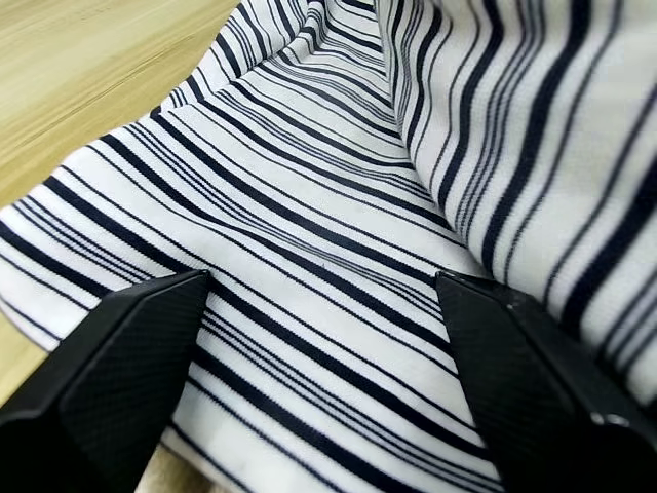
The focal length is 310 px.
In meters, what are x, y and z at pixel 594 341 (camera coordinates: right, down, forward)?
(0.054, 0.016, 0.064)

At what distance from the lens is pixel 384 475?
0.072 meters

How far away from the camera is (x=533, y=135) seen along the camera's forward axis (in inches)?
2.83

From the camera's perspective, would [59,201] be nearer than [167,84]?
Yes

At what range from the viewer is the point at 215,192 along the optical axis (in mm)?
120

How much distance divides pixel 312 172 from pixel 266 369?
80 millimetres

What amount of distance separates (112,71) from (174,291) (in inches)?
6.63

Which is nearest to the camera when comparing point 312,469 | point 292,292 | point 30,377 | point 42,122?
point 30,377

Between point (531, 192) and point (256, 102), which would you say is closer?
point (531, 192)

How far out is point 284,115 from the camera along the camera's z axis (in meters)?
0.144

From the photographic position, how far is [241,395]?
0.269 feet

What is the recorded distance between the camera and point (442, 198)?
102mm

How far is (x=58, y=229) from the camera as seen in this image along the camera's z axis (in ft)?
0.333

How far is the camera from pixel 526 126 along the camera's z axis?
2.87 inches

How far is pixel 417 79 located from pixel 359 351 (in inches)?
3.71

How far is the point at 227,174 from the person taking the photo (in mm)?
124

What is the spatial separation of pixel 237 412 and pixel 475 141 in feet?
0.320

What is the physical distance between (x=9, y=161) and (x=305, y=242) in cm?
12.6

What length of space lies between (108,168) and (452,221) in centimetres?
12.4

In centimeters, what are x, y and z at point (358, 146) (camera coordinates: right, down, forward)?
(1.2, -5.2, 13.8)

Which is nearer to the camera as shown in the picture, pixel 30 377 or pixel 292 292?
pixel 30 377

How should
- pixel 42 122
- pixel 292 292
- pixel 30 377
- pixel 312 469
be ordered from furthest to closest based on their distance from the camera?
pixel 42 122
pixel 292 292
pixel 312 469
pixel 30 377

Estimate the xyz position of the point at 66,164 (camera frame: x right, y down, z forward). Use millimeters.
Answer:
(-98, -36, 114)
